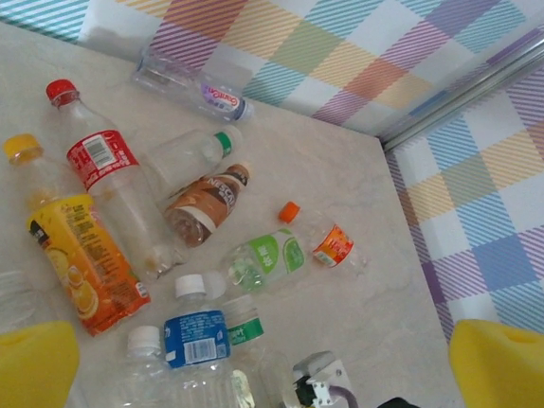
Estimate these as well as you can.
* **range to the red-labelled bottle @ (105, 166):** 0.371 m
* **range to the spot at (470, 335):** 0.088 m
* **range to the spot at (58, 345):** 0.084 m
* **range to the spot at (116, 254):** 0.344 m
* **range to the spot at (489, 326):** 0.085 m
* **range to the spot at (86, 349):** 0.348 m
